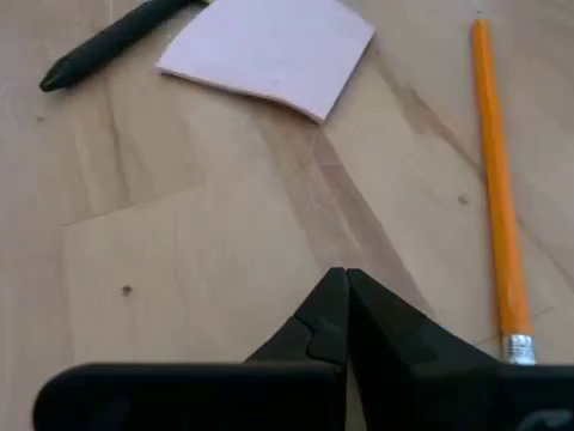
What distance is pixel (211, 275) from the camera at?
roughly 115 mm
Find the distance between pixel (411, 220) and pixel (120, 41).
roughly 142 mm
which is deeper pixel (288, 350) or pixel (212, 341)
pixel (212, 341)
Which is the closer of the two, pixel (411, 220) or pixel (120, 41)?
pixel (411, 220)
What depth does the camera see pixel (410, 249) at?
roughly 121 mm
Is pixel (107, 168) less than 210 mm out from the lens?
yep
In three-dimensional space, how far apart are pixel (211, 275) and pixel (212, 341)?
roughly 19 mm
